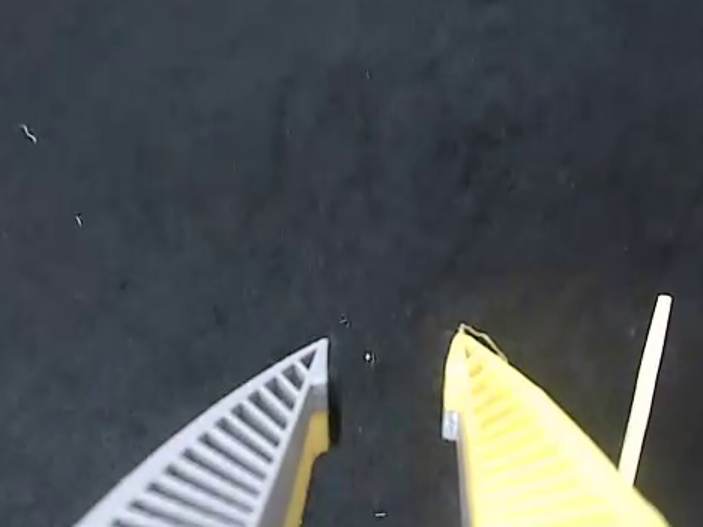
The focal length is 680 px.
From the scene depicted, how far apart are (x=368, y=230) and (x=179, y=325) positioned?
7.9 centimetres

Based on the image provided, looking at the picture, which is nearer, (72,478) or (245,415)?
(245,415)

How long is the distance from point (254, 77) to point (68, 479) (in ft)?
0.56

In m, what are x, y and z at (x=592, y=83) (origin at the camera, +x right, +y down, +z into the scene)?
(0.096, -0.072, 0.269)

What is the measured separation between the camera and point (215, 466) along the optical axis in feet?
0.33

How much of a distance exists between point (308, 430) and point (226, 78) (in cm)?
20.6

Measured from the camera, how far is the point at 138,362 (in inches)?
10.05

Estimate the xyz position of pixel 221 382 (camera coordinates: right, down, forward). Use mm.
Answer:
(-47, 43, 249)

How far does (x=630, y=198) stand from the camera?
0.25 m

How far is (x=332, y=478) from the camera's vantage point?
23.6 cm

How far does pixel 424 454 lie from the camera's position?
0.766 feet

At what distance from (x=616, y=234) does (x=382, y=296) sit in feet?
0.29

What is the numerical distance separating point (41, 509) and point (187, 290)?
9.0 cm

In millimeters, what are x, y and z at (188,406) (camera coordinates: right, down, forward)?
(-59, 51, 248)

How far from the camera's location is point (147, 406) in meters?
0.25

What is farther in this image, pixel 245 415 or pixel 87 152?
pixel 87 152

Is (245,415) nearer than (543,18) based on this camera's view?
Yes

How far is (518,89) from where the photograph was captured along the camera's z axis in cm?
27.1

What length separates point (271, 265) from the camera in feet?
0.85

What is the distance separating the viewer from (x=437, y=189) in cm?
26.1

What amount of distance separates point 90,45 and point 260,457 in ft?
0.83
